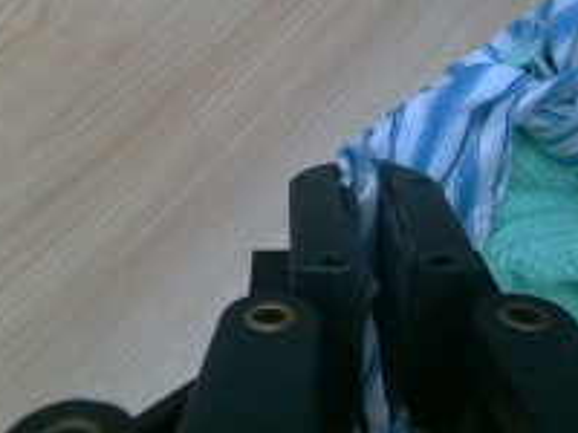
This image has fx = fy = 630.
Input: Depth estimate for the surface at (x=151, y=310), please.
A: 17.7 cm B: 35.4 cm
Output: A
Input: Looking at this photo, what's the depth of the surface at (x=304, y=116)?
A: 86.2 cm B: 40.7 cm C: 19.2 cm
Output: C
Input: So how far away from us is the surface at (x=114, y=62) in this picture?
A: 20.5 cm B: 91.0 cm C: 43.2 cm D: 9.7 cm
Output: A
